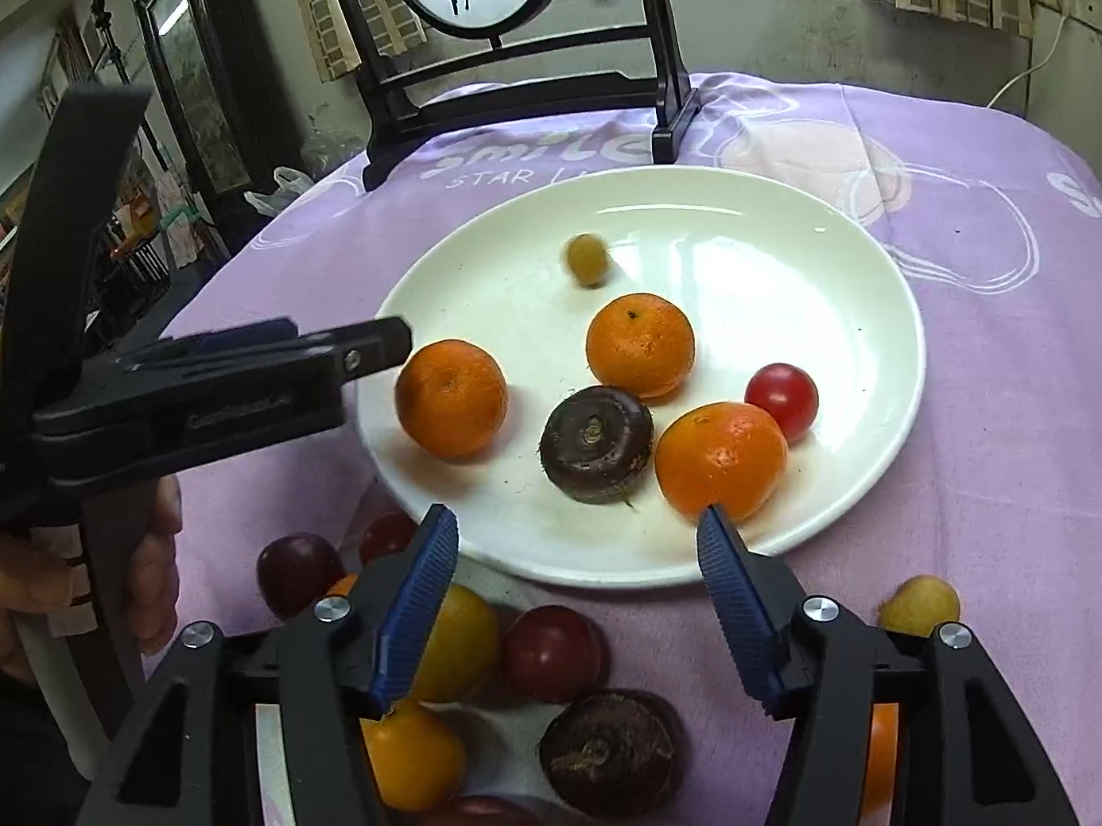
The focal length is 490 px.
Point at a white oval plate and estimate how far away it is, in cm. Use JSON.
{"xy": [773, 276], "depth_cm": 23.5}
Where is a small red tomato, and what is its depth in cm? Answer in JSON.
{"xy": [781, 390], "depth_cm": 16.3}
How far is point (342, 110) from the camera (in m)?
1.224
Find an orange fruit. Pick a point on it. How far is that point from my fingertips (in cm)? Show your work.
Where the fingertips would meet: at (583, 523), depth ≈ 12.9 cm
Orange fruit: at (724, 455), depth ≈ 14.0 cm
Forward = object depth − fingertip depth = 14.0 − 12.9 = 1.1 cm
Right of the fingertips ≈ 4.2 cm
Down from the fingertips ≈ -1.7 cm
Straight-line distance = √(forward² + right² + down²) = √(1.1² + 4.2² + (-1.7)²) = 4.7 cm
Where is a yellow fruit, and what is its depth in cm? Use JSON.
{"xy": [459, 660], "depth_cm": 11.8}
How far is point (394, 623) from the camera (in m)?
0.075
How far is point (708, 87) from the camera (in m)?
0.451
